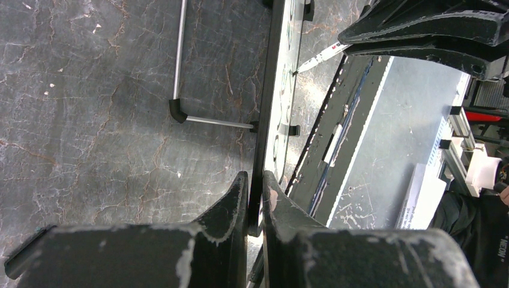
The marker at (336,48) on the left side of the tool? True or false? false
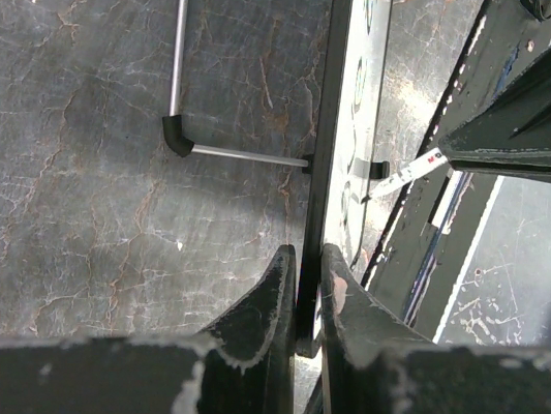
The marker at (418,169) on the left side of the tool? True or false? false
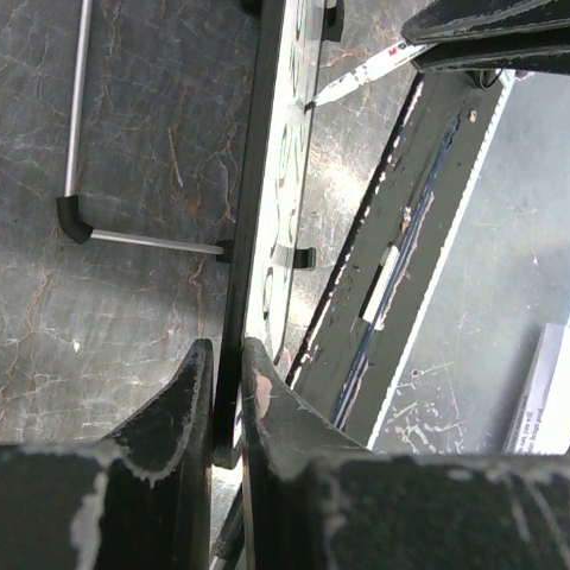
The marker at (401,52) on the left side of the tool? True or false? false
